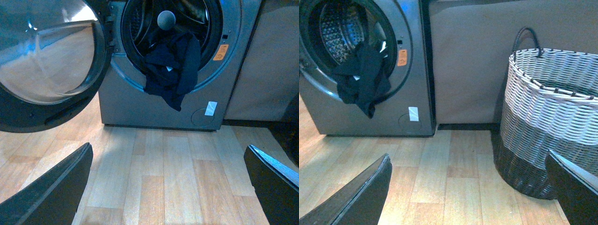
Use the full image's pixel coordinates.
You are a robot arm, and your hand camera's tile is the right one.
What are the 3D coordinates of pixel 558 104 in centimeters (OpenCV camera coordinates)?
(27.6, -2.6, 46.3)

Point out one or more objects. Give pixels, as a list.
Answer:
- machine (360,117)

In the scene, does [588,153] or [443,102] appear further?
[443,102]

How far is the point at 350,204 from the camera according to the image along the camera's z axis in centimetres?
6.6

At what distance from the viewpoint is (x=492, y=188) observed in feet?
2.335

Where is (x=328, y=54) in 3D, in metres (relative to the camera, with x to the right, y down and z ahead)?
(-0.542, -0.272, 0.828)

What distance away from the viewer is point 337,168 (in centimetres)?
81.3

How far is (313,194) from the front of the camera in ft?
2.298

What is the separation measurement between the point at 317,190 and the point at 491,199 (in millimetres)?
673

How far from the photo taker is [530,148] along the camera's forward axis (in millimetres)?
579

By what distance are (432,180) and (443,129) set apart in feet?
1.058

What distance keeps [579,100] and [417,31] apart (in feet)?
1.860

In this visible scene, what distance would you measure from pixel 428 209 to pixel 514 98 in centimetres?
47.6

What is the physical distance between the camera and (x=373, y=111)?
85.7cm

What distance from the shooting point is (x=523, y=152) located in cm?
60.6

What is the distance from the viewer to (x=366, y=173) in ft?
0.272

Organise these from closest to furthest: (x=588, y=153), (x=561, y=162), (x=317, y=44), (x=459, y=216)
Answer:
(x=561, y=162) → (x=588, y=153) → (x=459, y=216) → (x=317, y=44)

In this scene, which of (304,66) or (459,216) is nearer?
(459,216)
